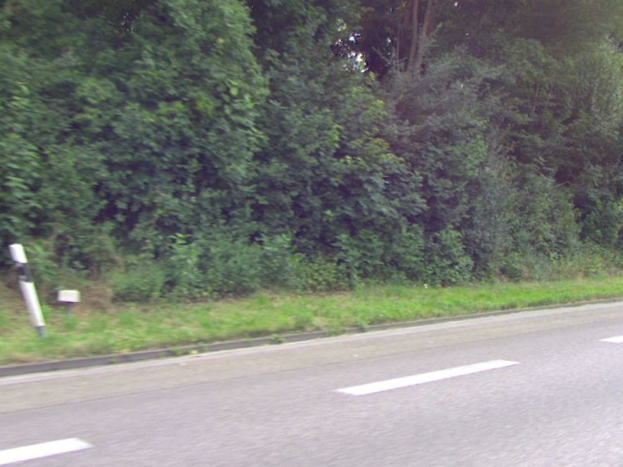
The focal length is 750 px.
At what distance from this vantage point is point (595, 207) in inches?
1053

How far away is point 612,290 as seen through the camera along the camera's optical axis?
19251 millimetres

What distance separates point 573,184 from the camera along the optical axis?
88.5ft

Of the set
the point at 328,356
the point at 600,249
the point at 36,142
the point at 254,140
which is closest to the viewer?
the point at 328,356

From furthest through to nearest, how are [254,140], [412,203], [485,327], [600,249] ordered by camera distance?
[600,249] > [412,203] > [254,140] > [485,327]

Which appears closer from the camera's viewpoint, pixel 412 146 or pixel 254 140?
pixel 254 140

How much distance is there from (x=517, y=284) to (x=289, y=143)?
8.04m

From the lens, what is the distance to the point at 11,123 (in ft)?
37.1

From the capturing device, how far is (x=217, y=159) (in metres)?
14.2

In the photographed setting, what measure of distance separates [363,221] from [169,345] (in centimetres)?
799

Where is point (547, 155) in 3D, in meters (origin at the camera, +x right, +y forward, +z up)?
(8.03, 27.09, 2.60)

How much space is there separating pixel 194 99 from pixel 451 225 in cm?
801

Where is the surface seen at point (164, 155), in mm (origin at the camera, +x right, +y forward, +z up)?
(-2624, 13203, 1334)

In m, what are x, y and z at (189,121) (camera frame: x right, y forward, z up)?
(-2.25, 13.64, 1.96)

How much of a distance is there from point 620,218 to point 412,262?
12043mm

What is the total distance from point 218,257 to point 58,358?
5.50 metres

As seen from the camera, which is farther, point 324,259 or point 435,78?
point 435,78

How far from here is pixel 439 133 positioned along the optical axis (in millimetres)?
18599

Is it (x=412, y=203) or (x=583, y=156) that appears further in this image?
(x=583, y=156)

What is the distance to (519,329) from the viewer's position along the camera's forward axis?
12.7m

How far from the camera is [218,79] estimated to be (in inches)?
558

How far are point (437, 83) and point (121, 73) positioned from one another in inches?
376

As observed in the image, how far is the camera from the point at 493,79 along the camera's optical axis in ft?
69.4
